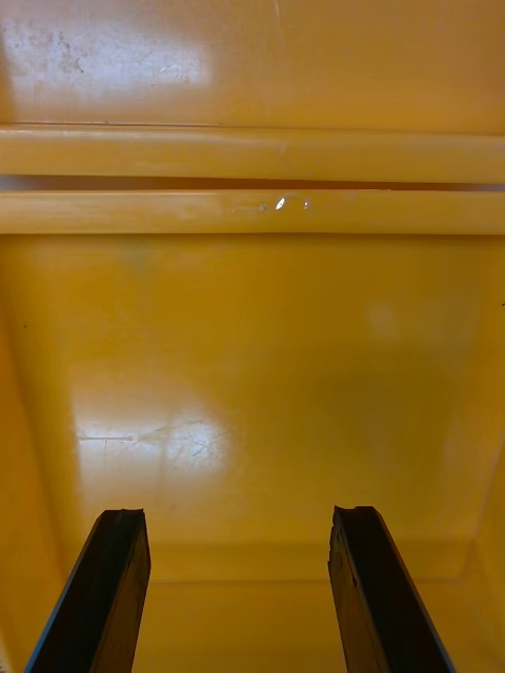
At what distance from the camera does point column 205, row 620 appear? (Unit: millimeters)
296
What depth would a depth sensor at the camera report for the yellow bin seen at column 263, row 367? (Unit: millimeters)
237
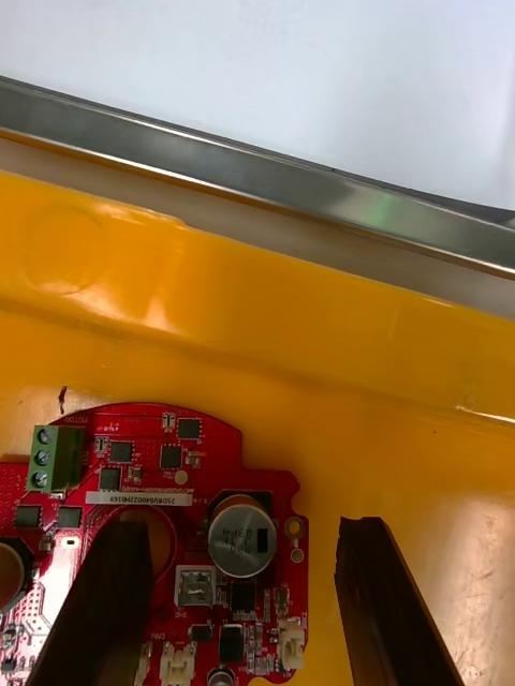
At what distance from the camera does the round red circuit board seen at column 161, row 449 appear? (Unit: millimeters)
115
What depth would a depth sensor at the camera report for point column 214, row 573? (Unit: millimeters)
109
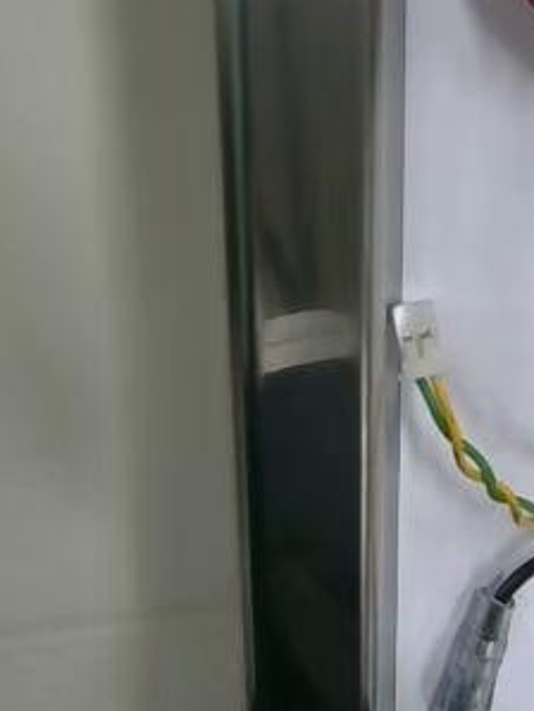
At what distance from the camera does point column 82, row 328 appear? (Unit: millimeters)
121
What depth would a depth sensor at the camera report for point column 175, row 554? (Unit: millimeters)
135
